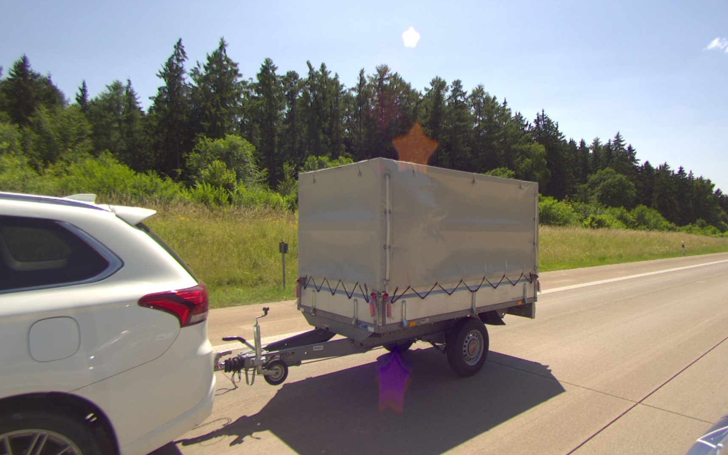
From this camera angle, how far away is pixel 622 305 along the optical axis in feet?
27.9

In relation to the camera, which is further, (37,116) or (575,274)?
(37,116)

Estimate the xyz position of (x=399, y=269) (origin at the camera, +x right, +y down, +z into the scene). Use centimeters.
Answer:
(35, 40, 409)

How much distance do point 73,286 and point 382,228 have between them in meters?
2.71

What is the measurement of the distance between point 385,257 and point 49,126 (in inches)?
1659

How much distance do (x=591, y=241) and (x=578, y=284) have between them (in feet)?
63.8

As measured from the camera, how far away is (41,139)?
1447 inches

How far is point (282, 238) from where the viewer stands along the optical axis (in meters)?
3.01

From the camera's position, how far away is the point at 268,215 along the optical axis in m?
3.01

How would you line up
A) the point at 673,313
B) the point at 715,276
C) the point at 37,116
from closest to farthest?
1. the point at 673,313
2. the point at 715,276
3. the point at 37,116

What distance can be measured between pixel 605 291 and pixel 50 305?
1123cm

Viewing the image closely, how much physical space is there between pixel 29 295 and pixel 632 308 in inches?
366

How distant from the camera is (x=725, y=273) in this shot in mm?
15347

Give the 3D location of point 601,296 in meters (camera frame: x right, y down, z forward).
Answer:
(5.43, 1.53, 9.54)

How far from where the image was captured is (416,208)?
394 centimetres

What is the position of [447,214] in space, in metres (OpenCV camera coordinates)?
(0.79, -0.12, 3.95)

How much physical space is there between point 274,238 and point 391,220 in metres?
1.54

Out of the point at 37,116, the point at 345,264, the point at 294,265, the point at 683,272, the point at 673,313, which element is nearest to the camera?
the point at 294,265

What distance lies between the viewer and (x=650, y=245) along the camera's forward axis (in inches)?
1349

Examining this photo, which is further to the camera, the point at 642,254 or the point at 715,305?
the point at 642,254

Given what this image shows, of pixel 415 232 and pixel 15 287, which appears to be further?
pixel 415 232

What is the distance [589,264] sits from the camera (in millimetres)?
19013

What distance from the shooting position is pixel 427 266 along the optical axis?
12.5 ft
